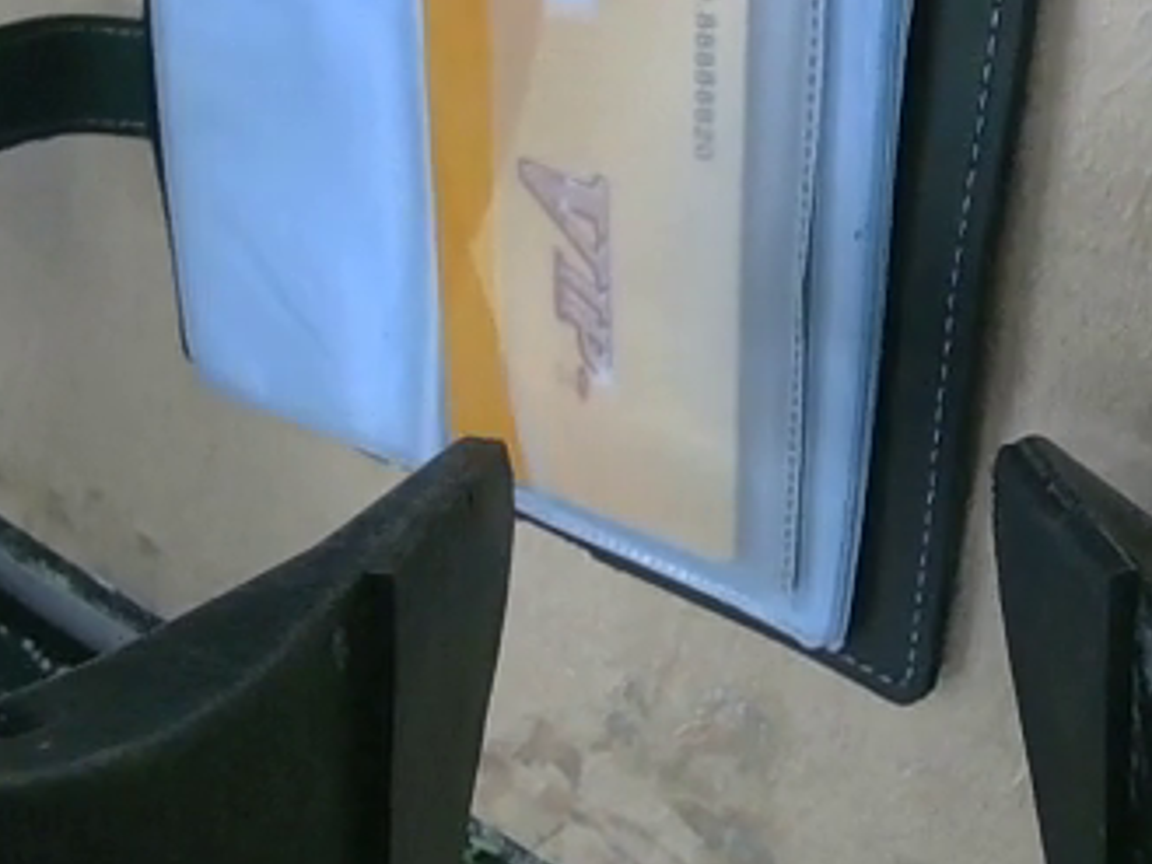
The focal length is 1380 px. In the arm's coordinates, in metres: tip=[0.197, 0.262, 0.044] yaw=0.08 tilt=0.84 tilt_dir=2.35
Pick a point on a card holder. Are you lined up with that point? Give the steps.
Card holder: at (884, 522)
Where the gripper would land if lowered vertically: (856, 411)
Offset right in the image ≈ 0.002 m
Offset up in the image ≈ -0.016 m
Image right, in the arm's axes = (cos(yaw), sin(yaw)) = (cos(0.08), sin(0.08)) = (0.997, 0.080)
Image up, in the arm's axes = (-sin(yaw), cos(yaw)) = (-0.080, 0.997)
Move = offset right × image right + offset up × image up = 0.002 × (0.997, 0.080) + (-0.016) × (-0.080, 0.997) = (0.003, -0.016) m
Goal = tip + move = (0.197, 0.262) + (0.003, -0.016) = (0.200, 0.246) m
Distance to move = √(0.003² + (-0.016)²) = 0.016 m
Lined up (within 0.02 m)? 0.016 < 0.02, so yes
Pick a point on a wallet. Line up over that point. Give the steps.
Wallet: at (586, 148)
Where the gripper would land if lowered vertically: (856, 411)
Offset right in the image ≈ -0.039 m
Offset up in the image ≈ 0.028 m
Image right, in the arm's axes = (cos(yaw), sin(yaw)) = (cos(0.08), sin(0.08)) = (0.997, 0.080)
Image up, in the arm's axes = (-sin(yaw), cos(yaw)) = (-0.080, 0.997)
Move = offset right × image right + offset up × image up = -0.039 × (0.997, 0.080) + 0.028 × (-0.080, 0.997) = (-0.041, 0.025) m
Goal = tip + move = (0.197, 0.262) + (-0.041, 0.025) = (0.156, 0.287) m
Distance to move = √((-0.041)² + 0.025²) = 0.048 m
Lined up before moving (within 0.02 m)? 0.048 ≥ 0.02, so no
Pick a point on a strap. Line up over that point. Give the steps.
Strap: at (75, 75)
Where the gripper would land if lowered vertically: (856, 411)
Offset right in the image ≈ -0.157 m
Offset up in the image ≈ 0.032 m
Image right, in the arm's axes = (cos(yaw), sin(yaw)) = (cos(0.08), sin(0.08)) = (0.997, 0.080)
Image up, in the arm's axes = (-sin(yaw), cos(yaw)) = (-0.080, 0.997)
Move = offset right × image right + offset up × image up = -0.157 × (0.997, 0.080) + 0.032 × (-0.080, 0.997) = (-0.159, 0.019) m
Goal = tip + move = (0.197, 0.262) + (-0.159, 0.019) = (0.038, 0.281) m
Distance to move = √((-0.159)² + 0.019²) = 0.160 m
Lined up before moving (within 0.02 m)? 0.160 ≥ 0.02, so no
